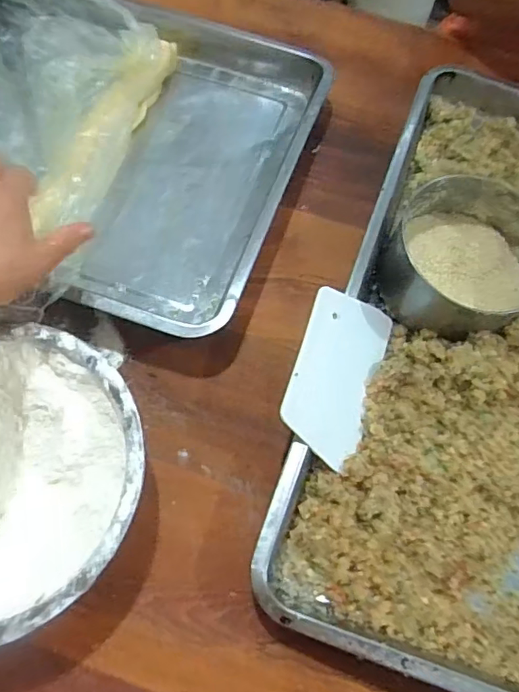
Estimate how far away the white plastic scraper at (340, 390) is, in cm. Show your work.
Opposite edges: (361, 300), (312, 451)
True size: about 13.5 cm
Apparent size = sqrt((361 - 312)^2 + (451 - 300)^2) = 159 px
Focal length: about 540 px
Distance = focal length * true size / apparent size = 540 * 13.5 / 159 = 45.8 cm
